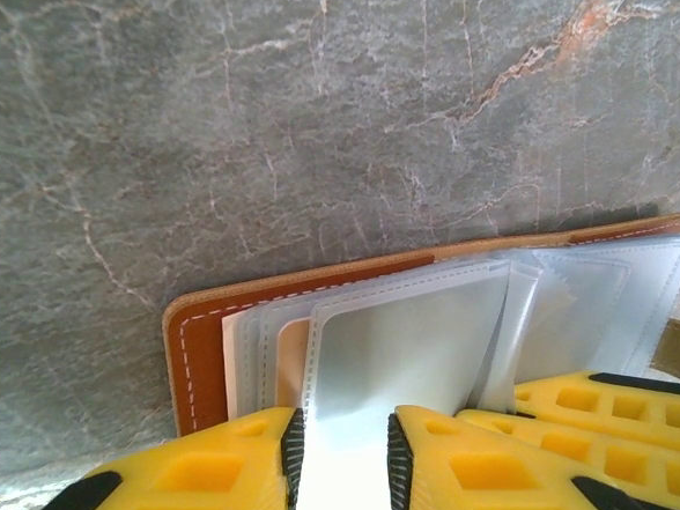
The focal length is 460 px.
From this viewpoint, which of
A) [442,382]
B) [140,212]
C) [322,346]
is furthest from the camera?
[442,382]

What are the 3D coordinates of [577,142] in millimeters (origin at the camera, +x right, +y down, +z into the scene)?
(59, -28, 113)

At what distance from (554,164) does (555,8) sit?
35mm

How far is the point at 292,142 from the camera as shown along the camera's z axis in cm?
7.9

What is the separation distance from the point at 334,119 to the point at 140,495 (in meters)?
0.065

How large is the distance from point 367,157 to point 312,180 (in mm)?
12

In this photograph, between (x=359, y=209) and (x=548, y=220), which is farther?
(x=548, y=220)

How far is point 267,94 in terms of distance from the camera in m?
0.074

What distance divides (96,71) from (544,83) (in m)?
0.088

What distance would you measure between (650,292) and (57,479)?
16.5 cm

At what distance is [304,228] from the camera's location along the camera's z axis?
8.7 centimetres

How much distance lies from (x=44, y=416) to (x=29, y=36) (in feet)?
0.200

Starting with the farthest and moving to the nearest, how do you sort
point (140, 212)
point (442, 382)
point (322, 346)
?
point (442, 382)
point (322, 346)
point (140, 212)

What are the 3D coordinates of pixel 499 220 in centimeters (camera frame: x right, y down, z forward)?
(3.9, -0.8, 11.1)

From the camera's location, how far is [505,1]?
0.286 ft

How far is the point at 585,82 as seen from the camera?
0.106m

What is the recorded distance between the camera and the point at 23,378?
0.242ft

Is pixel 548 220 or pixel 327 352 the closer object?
pixel 327 352

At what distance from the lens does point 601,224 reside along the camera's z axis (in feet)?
0.435

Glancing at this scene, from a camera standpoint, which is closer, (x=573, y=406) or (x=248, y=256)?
(x=248, y=256)

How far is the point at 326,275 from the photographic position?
3.60 inches

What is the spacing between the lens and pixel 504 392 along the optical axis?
0.126 meters

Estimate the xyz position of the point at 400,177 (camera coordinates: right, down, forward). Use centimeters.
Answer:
(1.2, -1.6, 9.3)
